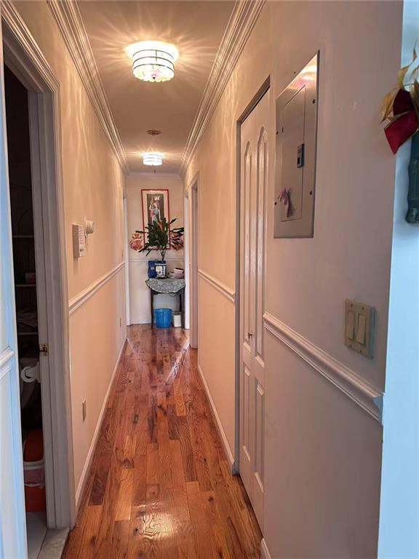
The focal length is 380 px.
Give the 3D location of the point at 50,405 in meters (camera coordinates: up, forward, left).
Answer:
(-0.60, 1.78, 0.75)

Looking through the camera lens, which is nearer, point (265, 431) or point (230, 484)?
point (265, 431)

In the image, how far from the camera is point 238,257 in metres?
2.15

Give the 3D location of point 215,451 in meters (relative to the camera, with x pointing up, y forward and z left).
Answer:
(-1.15, 2.52, -0.04)

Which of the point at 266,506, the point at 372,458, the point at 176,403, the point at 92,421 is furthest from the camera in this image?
the point at 176,403

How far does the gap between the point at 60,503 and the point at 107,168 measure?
2.85 meters

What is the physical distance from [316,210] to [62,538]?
186 cm

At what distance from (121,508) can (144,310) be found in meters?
4.35

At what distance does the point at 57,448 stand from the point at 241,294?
1211mm

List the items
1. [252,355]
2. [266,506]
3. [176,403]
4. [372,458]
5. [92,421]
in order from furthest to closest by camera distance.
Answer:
1. [176,403]
2. [92,421]
3. [252,355]
4. [266,506]
5. [372,458]

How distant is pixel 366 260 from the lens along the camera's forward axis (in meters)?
0.80

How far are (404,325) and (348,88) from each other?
1.81 feet

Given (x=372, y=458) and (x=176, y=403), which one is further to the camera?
(x=176, y=403)

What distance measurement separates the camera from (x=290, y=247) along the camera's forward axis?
1.28 metres

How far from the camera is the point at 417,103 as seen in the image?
0.65 metres

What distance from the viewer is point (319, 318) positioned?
105cm

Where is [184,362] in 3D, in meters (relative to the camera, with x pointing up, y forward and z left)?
(-0.95, 4.34, 0.29)

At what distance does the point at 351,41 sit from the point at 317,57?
0.63ft

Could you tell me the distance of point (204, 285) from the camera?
3.58 m

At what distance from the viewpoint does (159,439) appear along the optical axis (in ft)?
8.78

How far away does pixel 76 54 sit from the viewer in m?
2.01

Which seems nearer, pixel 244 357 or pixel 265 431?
pixel 265 431

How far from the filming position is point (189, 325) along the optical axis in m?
5.49
